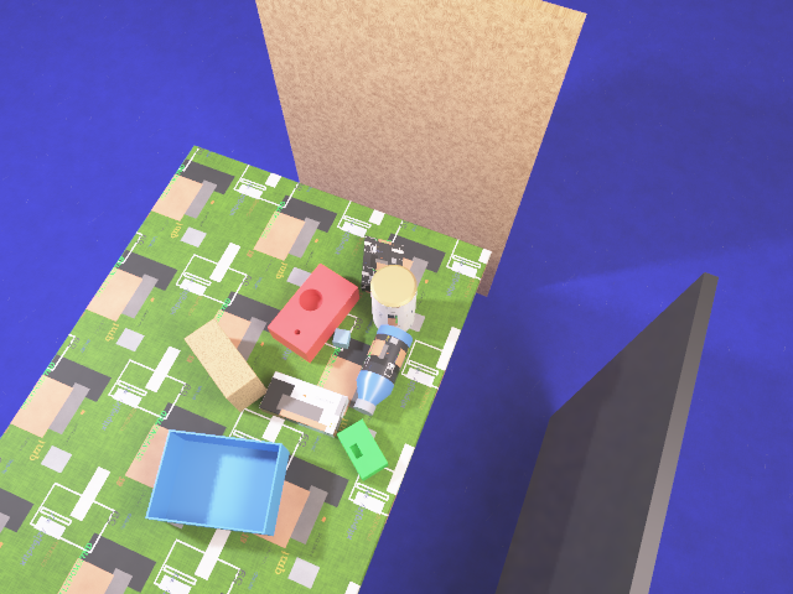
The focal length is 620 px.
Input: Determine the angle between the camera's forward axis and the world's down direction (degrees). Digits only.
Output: 23
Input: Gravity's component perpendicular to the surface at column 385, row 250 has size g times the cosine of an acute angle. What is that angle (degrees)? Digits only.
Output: 24
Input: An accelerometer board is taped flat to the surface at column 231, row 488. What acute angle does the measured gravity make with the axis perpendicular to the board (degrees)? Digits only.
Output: 0
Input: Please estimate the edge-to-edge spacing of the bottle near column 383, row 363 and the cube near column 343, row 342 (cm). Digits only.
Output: 3.7
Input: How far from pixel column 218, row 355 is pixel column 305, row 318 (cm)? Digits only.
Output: 13.8
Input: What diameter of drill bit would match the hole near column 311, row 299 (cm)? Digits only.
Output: 3.7
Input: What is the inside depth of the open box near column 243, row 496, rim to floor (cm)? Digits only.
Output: 6.6
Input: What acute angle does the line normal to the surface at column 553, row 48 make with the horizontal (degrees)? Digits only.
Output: 0
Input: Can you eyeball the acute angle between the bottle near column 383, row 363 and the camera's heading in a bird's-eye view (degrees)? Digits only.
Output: 21
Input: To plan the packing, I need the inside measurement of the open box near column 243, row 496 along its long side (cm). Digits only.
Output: 15.1
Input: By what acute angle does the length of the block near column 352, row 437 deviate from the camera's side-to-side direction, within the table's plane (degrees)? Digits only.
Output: 59
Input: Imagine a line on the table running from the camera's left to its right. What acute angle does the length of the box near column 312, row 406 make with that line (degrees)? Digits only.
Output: 20
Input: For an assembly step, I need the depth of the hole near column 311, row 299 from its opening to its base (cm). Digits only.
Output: 2.5
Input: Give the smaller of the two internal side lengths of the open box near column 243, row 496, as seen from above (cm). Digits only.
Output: 11.0
